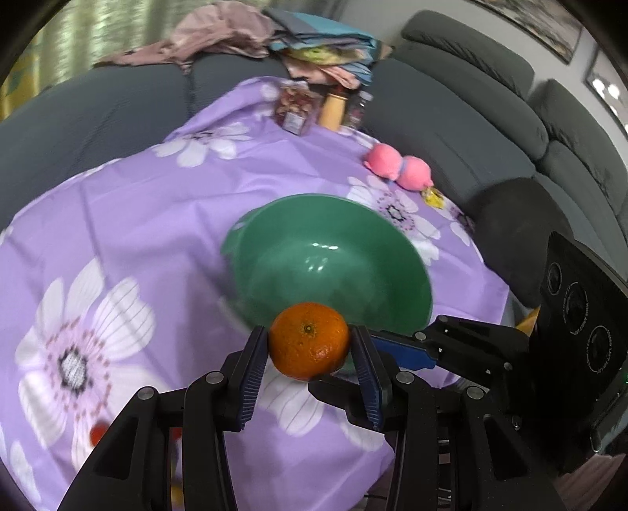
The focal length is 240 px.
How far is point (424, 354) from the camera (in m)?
0.116
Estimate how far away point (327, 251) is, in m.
0.318
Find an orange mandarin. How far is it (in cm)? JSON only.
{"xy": [308, 340], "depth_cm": 10.5}
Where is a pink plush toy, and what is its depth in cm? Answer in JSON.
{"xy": [398, 167], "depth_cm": 51.7}
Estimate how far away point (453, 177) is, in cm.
57.5
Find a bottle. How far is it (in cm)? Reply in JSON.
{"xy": [333, 111], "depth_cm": 60.1}
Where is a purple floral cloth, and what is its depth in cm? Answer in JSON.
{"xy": [130, 219], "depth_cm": 26.5}
